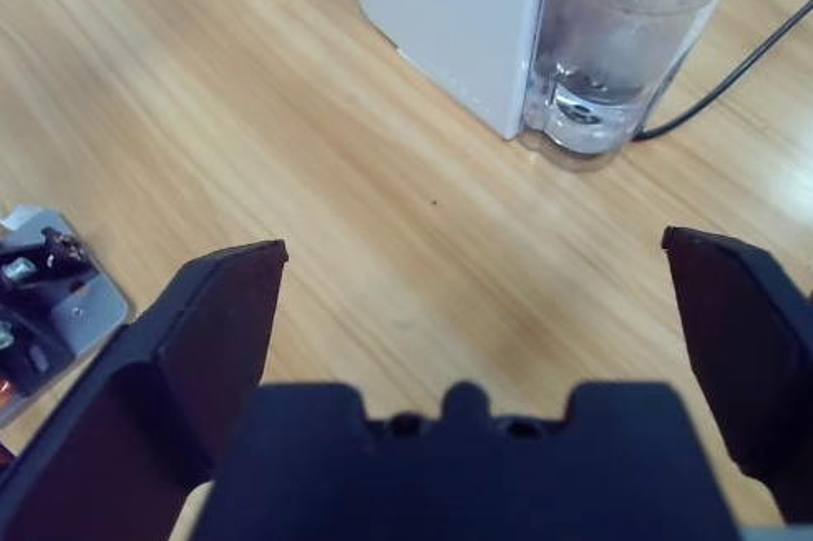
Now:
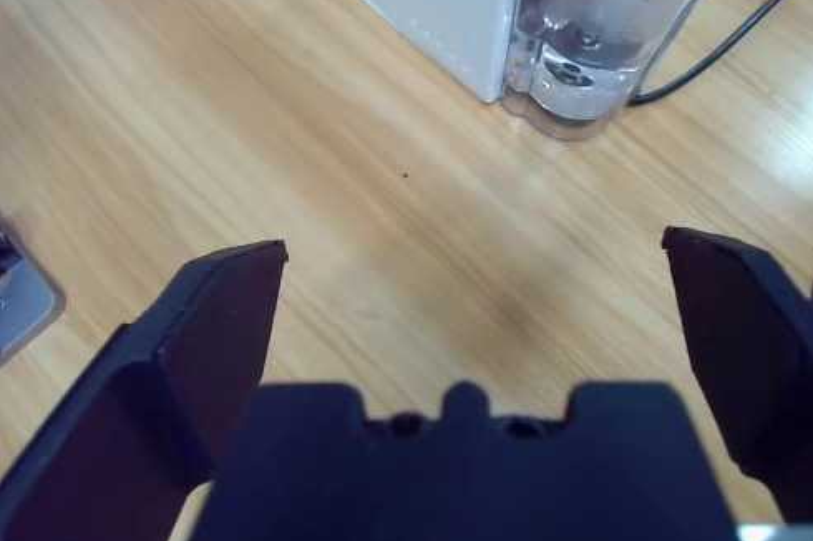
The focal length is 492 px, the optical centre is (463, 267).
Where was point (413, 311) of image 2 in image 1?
[441, 321]
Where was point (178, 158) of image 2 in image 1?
[236, 187]
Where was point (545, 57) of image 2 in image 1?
[557, 99]
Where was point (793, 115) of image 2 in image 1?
[785, 148]
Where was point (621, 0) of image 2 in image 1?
[621, 53]
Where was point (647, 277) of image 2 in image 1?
[653, 293]
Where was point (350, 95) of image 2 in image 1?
[386, 133]
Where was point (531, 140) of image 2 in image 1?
[546, 171]
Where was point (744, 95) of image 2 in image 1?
[739, 130]
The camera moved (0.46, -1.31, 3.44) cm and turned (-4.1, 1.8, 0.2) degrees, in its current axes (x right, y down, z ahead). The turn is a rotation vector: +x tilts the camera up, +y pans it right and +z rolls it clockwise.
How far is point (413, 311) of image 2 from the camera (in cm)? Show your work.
Same point in image 1: (441, 321)
Lens distortion: small
Without the rotation = (441, 321) rotated by (4.1, -1.8, -0.2) degrees = (426, 286)
Shift in y = 286 - 311 = -25 px
Pixels from centre = 286 - 267 = 19 px
Depth = (focal length * move down - pixels from centre * move ahead) / shift = (492 * (-1.31) - 19 * 3.44) / (-25) = (-644.52 - 65.36) / (-25) = -709.88 / (-25) = 28.4 cm
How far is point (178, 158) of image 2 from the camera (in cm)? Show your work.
Same point in image 1: (236, 187)
Lens distortion: small
Without the rotation = (236, 187) rotated by (4.1, -1.8, -0.2) degrees = (213, 150)
Shift in x = 213 - 178 = 35 px
Pixels from centre = 213 - 463 = -250 px
Depth = (focal length * move right - pixels from centre * move ahead) / shift = (492 * 0.46 - (-250) * 3.44) / 35 = (226.32 - (-860)) / 35 = 1086.32 / 35 = 31.0 cm
